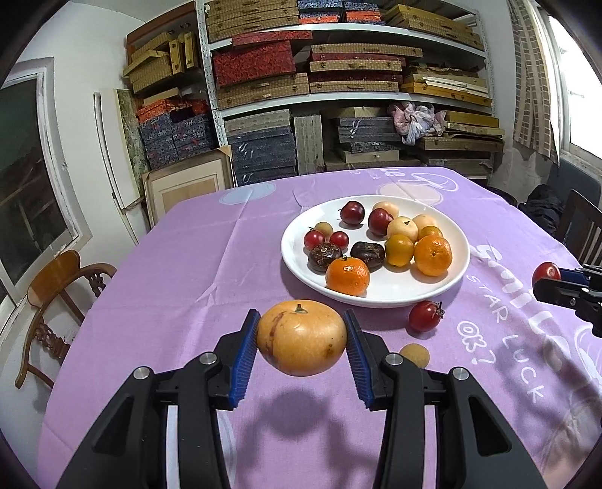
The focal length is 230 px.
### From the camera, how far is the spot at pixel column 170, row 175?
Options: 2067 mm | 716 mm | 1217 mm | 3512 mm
1217 mm

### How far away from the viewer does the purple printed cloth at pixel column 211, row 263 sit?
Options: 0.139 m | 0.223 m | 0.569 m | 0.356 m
0.356 m

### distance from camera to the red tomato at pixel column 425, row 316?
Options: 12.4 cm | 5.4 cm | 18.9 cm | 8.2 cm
18.9 cm

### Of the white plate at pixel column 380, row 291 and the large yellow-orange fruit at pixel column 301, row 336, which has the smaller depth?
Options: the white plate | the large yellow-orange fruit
the large yellow-orange fruit

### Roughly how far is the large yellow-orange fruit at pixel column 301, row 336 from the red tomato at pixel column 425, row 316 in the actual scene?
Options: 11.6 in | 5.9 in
5.9 in

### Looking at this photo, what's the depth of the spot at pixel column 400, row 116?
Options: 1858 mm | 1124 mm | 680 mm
1124 mm

